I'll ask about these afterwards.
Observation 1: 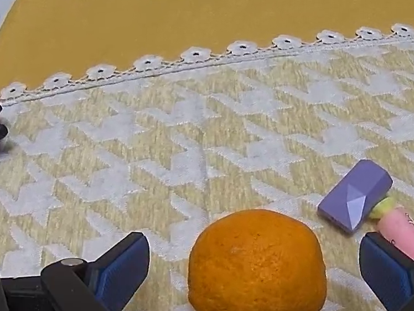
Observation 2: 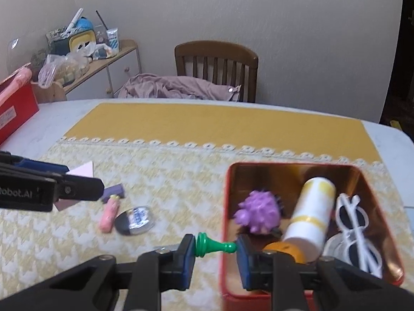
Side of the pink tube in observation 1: right.
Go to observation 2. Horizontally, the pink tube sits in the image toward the left.
